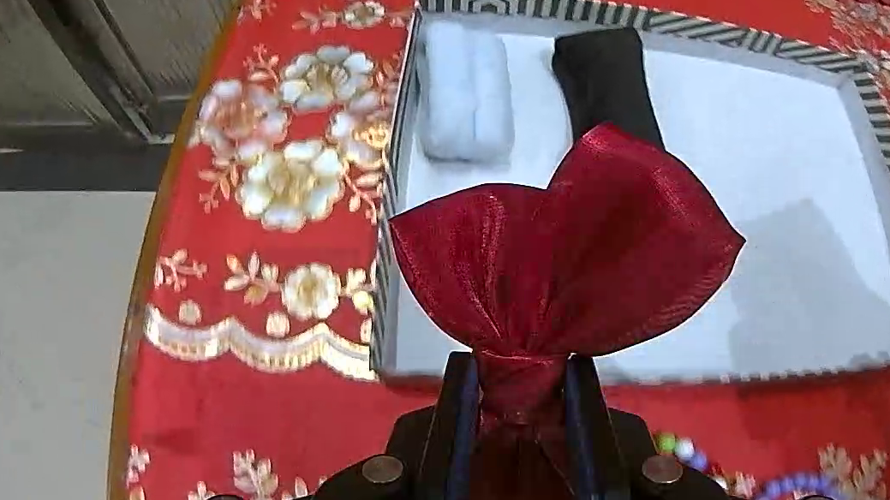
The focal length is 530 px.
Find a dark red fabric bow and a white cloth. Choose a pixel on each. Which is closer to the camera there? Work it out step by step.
Dark red fabric bow: at (602, 260), depth ≈ 11.4 cm
White cloth: at (464, 79), depth ≈ 26.8 cm
Compare the depths: 11.4 < 26.8
Answer: dark red fabric bow
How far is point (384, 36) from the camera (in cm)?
32.4
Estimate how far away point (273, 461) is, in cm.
22.0
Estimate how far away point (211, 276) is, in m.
0.246
